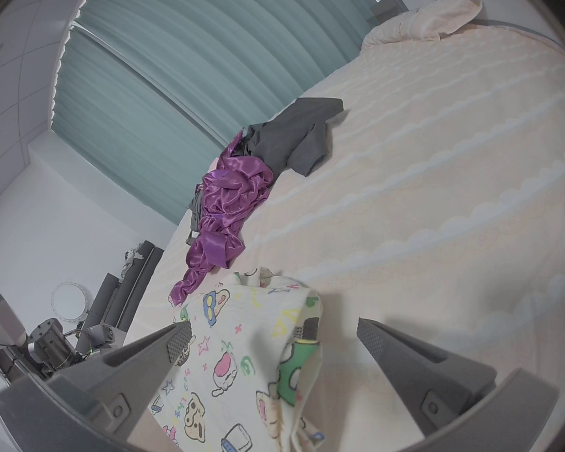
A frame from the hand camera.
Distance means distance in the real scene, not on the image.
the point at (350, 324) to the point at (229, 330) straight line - 92 mm
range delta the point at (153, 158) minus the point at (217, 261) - 1365 mm
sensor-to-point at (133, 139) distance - 1444 mm
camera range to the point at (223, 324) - 126 mm
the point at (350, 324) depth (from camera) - 117 mm
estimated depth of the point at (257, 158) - 350 mm
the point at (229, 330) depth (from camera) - 116 mm
